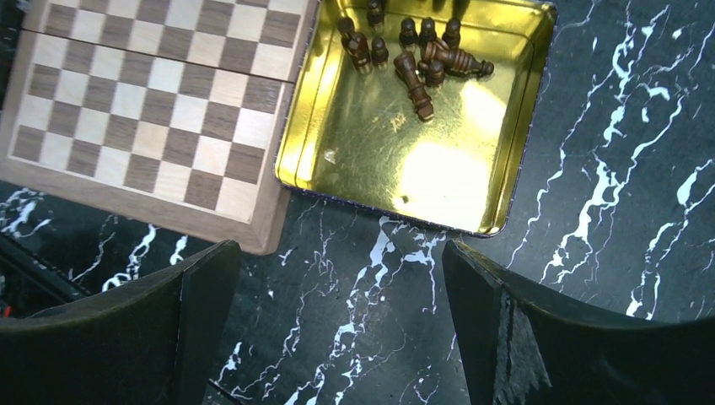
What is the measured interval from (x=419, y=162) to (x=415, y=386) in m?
0.185

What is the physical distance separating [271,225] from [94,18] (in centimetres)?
25.7

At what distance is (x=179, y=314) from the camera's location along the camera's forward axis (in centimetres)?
9.9

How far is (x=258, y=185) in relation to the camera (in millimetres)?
302

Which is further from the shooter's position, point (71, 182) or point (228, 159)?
point (71, 182)

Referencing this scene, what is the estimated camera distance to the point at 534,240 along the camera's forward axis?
0.956ft

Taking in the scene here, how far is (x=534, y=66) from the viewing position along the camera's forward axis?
0.276 metres

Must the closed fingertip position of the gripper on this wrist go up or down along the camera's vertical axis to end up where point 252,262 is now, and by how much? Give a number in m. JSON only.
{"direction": "down", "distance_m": 0.033}

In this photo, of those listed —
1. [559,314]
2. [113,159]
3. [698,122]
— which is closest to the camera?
[559,314]

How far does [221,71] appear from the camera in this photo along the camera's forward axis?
0.311 m

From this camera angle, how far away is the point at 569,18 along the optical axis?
0.296 meters

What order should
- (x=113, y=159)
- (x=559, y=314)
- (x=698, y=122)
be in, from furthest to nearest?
(x=113, y=159)
(x=698, y=122)
(x=559, y=314)

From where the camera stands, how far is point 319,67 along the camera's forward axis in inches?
11.80

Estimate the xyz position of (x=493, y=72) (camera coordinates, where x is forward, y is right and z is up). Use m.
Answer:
(0.297, 0.111, 0.109)

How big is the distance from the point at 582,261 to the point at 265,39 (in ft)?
1.034

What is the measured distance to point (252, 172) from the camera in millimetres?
303

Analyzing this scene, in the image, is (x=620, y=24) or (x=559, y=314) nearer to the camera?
(x=559, y=314)

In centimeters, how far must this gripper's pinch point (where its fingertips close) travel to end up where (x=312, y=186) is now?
17.1

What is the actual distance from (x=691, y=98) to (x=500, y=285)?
1.004 feet

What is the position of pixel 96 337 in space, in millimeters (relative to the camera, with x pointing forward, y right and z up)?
(67, -49, -24)

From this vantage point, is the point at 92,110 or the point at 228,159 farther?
the point at 92,110

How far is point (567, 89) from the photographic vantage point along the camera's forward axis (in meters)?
0.293

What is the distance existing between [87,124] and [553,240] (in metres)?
0.416

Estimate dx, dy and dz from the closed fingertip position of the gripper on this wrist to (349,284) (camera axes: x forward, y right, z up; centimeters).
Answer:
(16.3, 0.0, -4.9)

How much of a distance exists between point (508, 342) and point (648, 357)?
1.55 inches

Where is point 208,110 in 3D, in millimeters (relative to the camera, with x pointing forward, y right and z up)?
(311, -128, 82)

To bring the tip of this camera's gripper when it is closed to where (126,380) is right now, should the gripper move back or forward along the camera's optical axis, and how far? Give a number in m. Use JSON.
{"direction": "back", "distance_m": 0.073}
